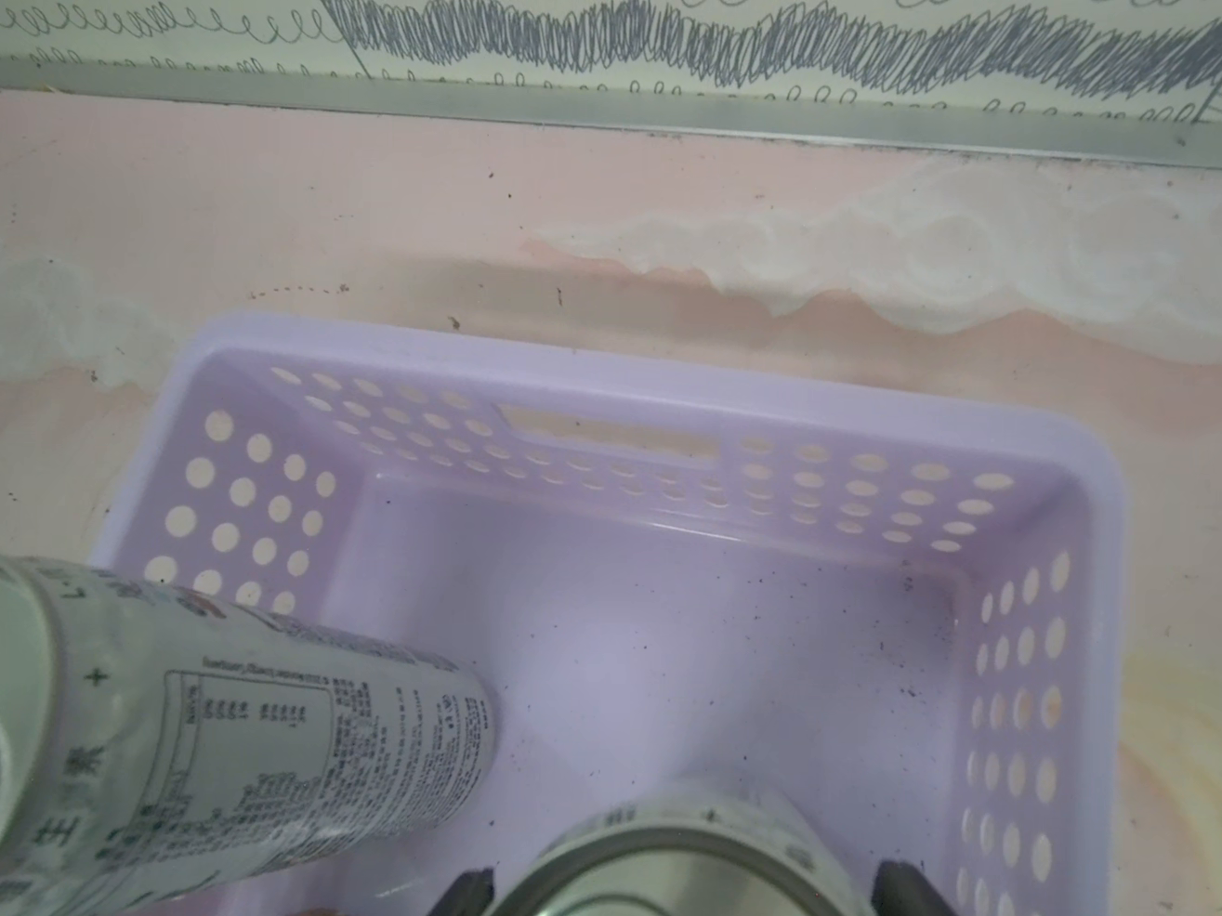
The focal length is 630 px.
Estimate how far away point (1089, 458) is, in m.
0.14
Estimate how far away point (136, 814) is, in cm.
9.7
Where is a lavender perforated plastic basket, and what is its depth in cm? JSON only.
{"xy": [797, 582], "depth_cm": 22.3}
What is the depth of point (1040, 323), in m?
0.24
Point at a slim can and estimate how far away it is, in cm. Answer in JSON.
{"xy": [79, 745], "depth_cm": 9.0}
